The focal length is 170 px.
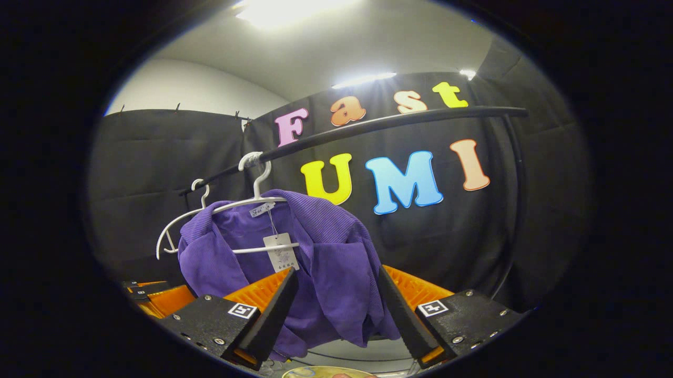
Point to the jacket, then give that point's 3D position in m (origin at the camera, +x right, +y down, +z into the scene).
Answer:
[325, 273], at (-0.020, 0.166, 0.273)

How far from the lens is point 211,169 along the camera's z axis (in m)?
0.929

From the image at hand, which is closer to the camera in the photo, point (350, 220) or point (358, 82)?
point (350, 220)

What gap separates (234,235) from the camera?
0.908ft

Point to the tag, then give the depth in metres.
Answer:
(280, 252), 0.295 metres

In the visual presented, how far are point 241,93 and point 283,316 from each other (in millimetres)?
2355

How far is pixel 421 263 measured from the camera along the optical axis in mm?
727

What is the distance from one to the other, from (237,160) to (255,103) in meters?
1.225

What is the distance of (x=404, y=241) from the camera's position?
0.769m

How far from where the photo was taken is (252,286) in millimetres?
93

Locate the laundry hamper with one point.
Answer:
(323, 368)

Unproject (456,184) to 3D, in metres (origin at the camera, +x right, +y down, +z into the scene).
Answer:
(0.606, -0.053, 0.696)

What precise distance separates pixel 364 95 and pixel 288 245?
106.2 cm

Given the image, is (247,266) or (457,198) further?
(457,198)

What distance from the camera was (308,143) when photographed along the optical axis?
0.240 m

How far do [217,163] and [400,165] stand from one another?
120.4 cm

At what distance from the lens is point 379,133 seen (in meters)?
0.867

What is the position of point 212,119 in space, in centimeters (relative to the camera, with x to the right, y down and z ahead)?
(-101.1, -68.4, 97.0)

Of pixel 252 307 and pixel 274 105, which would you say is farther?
pixel 274 105

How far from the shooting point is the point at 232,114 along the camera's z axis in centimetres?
118.5
